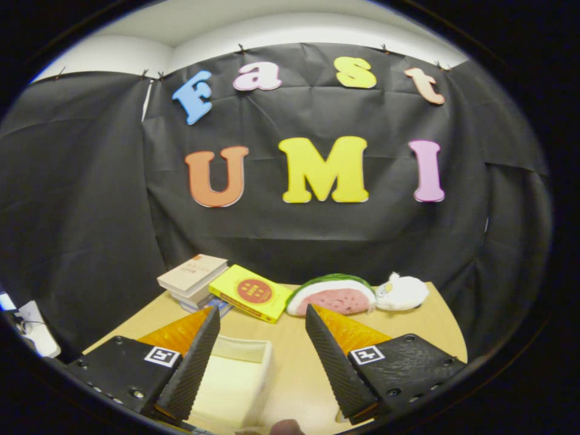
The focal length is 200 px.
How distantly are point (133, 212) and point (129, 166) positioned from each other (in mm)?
300

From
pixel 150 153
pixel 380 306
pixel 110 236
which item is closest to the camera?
pixel 380 306

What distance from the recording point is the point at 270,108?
29.62 inches

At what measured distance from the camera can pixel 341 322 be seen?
11.3 cm

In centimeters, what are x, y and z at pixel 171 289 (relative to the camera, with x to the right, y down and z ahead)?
(-41.0, 29.5, 55.2)

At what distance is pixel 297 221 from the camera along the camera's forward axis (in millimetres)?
826

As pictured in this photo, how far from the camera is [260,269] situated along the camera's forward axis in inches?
35.03

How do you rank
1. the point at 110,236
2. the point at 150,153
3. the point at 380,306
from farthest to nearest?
the point at 150,153, the point at 110,236, the point at 380,306

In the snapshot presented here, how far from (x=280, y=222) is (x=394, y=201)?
19.88 inches

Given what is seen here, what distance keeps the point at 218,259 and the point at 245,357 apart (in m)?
0.51

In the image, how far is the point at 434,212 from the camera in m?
0.70

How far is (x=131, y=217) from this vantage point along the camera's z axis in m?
0.78

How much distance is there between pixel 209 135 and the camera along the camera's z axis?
32.49 inches

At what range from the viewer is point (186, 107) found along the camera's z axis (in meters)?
0.79

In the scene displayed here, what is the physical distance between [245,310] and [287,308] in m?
0.14

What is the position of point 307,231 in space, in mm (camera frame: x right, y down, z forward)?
(74, 68, 823)

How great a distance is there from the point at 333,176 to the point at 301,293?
0.52m

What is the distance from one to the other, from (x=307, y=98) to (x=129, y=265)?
130.7 cm

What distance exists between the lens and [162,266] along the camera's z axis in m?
0.97

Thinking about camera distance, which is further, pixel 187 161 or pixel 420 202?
pixel 187 161

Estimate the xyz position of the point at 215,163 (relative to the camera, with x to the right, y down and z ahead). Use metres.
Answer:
(-0.344, -0.298, 0.845)
